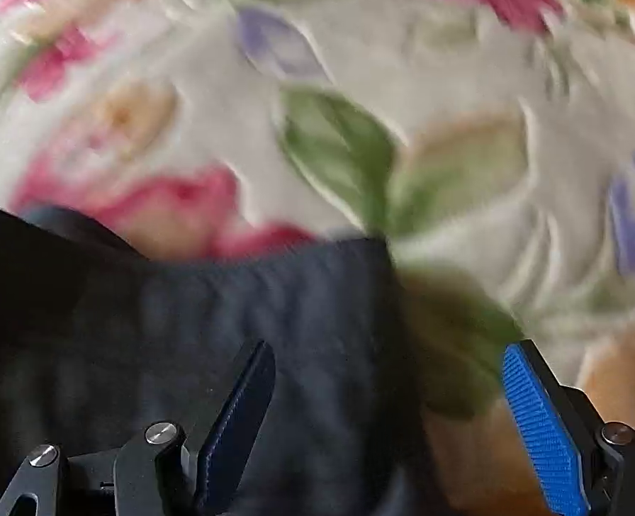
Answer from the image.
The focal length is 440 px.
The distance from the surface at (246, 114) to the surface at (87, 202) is 14 cm.
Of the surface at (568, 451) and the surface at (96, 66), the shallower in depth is the surface at (568, 451).
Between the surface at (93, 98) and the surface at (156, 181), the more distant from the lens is the surface at (93, 98).
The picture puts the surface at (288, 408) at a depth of 19 cm.
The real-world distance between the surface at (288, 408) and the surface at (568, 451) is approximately 14 cm.
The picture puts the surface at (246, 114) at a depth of 33 cm.
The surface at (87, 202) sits 30 cm from the camera.
